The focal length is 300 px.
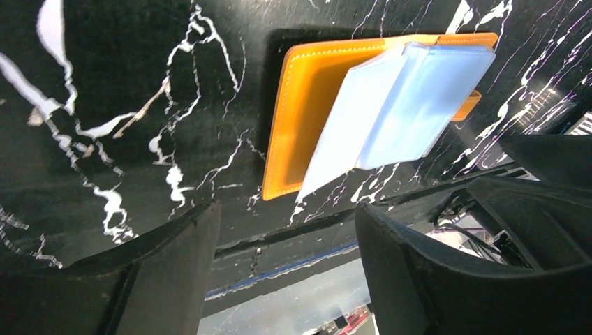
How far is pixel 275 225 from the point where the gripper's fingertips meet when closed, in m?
0.11

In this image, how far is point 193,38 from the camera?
0.12 meters

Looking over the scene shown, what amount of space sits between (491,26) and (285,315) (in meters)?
0.48

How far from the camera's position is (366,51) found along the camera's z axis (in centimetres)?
14.9

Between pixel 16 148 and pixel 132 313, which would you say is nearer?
pixel 132 313

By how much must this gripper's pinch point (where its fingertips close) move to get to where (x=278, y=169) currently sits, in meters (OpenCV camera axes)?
(-0.005, -0.018, 0.033)

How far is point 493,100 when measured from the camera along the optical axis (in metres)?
0.27

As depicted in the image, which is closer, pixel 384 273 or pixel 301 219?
pixel 384 273

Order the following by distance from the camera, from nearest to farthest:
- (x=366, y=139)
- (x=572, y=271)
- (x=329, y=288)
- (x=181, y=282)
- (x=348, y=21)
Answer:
(x=572, y=271)
(x=181, y=282)
(x=348, y=21)
(x=366, y=139)
(x=329, y=288)

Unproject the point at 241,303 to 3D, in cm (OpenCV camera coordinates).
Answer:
(-5.9, 16.0, 36.3)

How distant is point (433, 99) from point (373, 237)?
122 mm

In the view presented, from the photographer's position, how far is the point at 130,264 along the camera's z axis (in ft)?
0.23

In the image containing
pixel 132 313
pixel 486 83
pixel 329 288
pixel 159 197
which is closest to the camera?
pixel 132 313

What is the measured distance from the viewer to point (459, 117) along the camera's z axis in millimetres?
226

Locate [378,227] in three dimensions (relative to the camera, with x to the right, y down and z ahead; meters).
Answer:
(0.032, 0.021, 0.110)

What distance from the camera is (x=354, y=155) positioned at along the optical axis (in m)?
0.21

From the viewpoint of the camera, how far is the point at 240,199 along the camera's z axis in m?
0.21

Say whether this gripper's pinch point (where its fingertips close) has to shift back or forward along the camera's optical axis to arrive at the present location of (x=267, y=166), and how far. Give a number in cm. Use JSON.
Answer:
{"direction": "forward", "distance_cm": 2.6}

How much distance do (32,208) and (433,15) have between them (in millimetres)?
224

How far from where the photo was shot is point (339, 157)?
192mm

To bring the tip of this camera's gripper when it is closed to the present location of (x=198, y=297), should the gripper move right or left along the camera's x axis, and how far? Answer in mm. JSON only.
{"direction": "left", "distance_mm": 34}

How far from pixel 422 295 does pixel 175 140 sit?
0.12 metres

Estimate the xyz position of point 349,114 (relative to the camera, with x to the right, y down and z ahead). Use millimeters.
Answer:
(31, -30, 159)

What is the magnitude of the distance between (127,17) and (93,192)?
0.294ft

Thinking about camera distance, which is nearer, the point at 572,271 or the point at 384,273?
the point at 572,271

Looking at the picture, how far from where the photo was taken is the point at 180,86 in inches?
5.06

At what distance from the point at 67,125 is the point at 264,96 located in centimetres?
8.5
